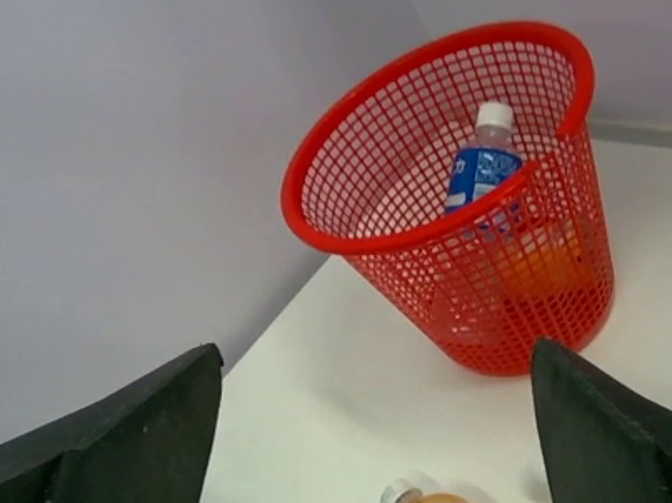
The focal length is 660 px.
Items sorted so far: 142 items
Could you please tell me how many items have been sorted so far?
So far, 142 items have been sorted.

Judging from the image, how far is the surface at (204, 310) from the bin at (512, 303) (centimetres)? Roughly is fine. Just the number.
40

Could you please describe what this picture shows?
A red mesh basket with a white-capped bottle inside stands on a white surface, with dark gripper fingers at the lower edges and part of another object at the bottom.

What's the camera's distance to the surface at (204, 310) (centimetres)? Roughly is fine. Just the number.
76

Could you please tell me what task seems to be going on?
Putting items into a basket

If I'm looking through this camera, how far away is the bin at (512, 303) (centimetres)? Roughly is fine. Just the number.
47

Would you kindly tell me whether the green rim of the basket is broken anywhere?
The rim is actually red rather than green, and it does have a visible break on its right side.

